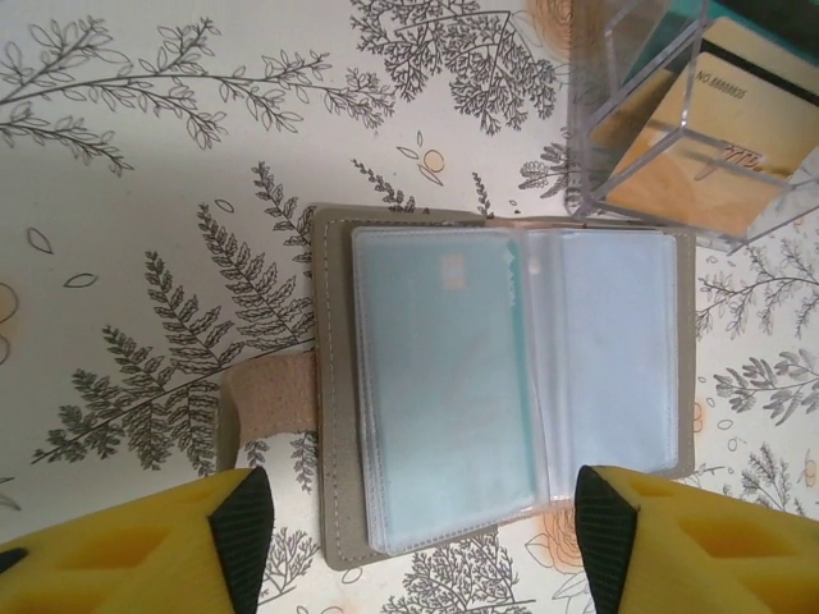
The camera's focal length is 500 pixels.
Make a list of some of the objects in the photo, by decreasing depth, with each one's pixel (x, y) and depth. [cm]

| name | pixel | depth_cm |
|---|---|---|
| clear plastic box | [680, 115] | 15.9 |
| open card holder wallet | [470, 366] | 15.6 |
| teal card | [448, 434] | 15.3 |

